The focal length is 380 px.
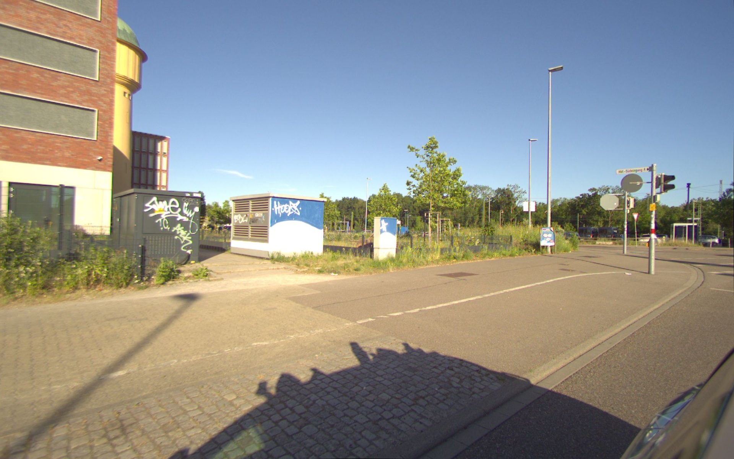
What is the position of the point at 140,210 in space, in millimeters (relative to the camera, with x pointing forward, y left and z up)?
(9143, 5336, 345)

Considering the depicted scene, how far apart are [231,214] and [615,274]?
40.1 feet

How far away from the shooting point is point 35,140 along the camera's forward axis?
18.2 m

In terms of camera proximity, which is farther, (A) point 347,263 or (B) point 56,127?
(B) point 56,127

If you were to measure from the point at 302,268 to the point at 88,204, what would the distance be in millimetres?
15823

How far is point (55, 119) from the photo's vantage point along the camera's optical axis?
18.7 metres

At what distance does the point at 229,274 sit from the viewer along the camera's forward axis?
30.5 ft

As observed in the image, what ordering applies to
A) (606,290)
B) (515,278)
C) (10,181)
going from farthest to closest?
1. (10,181)
2. (515,278)
3. (606,290)

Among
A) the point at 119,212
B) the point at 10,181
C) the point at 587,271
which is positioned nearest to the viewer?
the point at 119,212

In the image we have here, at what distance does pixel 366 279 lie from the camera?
9.04 m

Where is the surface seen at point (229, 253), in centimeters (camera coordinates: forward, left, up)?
(1276, 444, -93)

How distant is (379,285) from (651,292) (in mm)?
6079

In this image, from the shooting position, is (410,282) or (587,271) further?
(587,271)

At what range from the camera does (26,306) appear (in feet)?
18.9

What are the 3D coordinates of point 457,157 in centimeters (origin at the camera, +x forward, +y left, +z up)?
(1838, -460, 317)

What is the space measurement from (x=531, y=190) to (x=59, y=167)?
32.0 meters

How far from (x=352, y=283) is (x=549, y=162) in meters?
14.2

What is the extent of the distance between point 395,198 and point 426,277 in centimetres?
2706

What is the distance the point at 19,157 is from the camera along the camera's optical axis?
58.4ft

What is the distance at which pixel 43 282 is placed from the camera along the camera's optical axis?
6777 mm

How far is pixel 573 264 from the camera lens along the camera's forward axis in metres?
12.9

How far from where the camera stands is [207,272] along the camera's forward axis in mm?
9108

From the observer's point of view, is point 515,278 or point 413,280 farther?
point 515,278
